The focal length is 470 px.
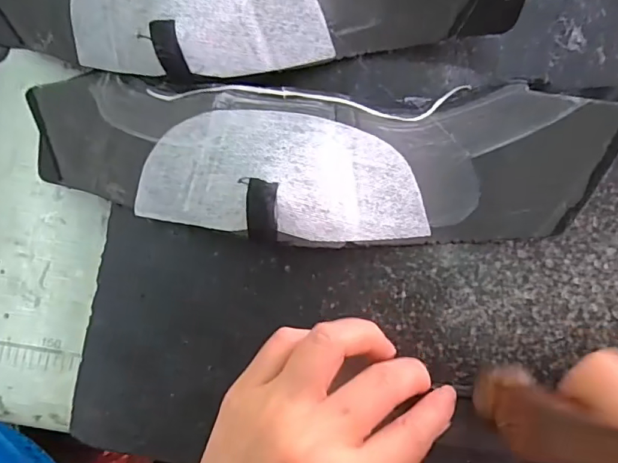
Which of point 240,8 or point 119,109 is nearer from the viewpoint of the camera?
point 240,8

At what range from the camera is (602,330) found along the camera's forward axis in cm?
22.5

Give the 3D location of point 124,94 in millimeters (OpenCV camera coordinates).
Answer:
(-104, -77, 274)

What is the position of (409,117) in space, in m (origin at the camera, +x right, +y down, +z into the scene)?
(0.052, -0.059, 0.243)

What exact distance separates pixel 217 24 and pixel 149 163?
0.079 meters

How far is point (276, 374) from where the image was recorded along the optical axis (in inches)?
7.57

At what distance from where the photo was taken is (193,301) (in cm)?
25.7

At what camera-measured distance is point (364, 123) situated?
0.238 metres

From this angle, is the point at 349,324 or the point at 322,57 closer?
the point at 349,324

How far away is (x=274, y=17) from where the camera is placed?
0.789 feet

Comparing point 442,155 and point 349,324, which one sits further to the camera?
point 442,155

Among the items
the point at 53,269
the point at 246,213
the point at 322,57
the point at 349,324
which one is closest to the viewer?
the point at 349,324

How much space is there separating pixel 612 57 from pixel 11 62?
0.367m

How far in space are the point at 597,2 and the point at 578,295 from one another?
0.157 m

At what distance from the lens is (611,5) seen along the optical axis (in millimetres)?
243

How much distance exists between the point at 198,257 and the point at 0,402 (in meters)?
0.157

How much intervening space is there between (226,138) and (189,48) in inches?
1.88

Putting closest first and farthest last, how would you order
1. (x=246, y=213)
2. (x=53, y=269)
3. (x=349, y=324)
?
(x=349, y=324)
(x=246, y=213)
(x=53, y=269)

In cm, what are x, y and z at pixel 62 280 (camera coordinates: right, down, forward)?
(-15.2, 3.0, 30.4)

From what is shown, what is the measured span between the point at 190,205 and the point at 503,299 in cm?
16.5

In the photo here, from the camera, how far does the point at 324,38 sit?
9.89 inches

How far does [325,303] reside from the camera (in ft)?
0.810

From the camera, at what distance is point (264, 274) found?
0.254 m
